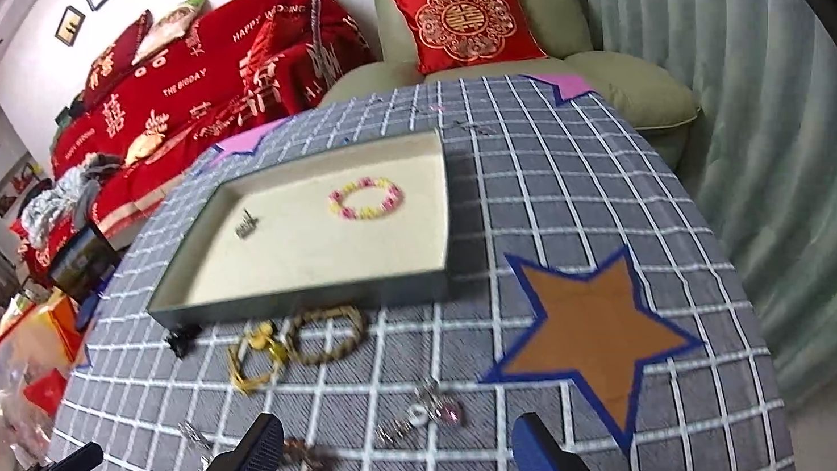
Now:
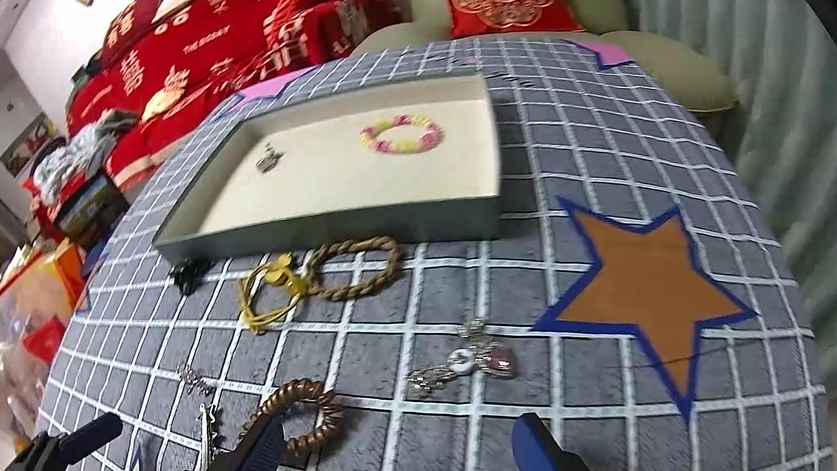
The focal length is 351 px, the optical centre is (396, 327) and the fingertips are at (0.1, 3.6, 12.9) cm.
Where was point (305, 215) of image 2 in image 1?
[282, 289]
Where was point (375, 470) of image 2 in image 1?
out of view
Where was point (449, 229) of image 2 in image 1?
[407, 296]
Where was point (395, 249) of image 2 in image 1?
[359, 316]
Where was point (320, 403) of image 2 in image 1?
[303, 454]
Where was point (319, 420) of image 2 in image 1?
[303, 469]
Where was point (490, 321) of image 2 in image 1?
[442, 378]
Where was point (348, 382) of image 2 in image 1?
[326, 436]
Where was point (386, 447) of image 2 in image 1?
out of view
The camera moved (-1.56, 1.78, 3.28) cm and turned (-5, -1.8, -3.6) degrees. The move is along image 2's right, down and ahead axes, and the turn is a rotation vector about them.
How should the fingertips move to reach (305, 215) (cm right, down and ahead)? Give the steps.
In image 1: (282, 289)
Lens distortion: too large to triangulate
Estimated depth ≈ 20.6 cm
Right of the camera ≈ -5.6 cm
Down from the camera ≈ -7.0 cm
Offset = (right, down, depth) − fingertips = (-5.6, -7.0, 20.6) − (0.1, 3.6, 12.9) = (-5.7, -10.6, 7.7) cm
Would the fingertips close on that exact spot? no
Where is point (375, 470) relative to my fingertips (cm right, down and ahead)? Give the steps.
In image 1: out of view, so can't triangulate
Estimated depth ≈ 15.7 cm
Right of the camera ≈ -1.0 cm
Down from the camera ≈ 6.8 cm
Offset = (right, down, depth) − fingertips = (-1.0, 6.8, 15.7) − (0.1, 3.6, 12.9) = (-1.1, 3.2, 2.8) cm
Would the fingertips close on that exact spot? no
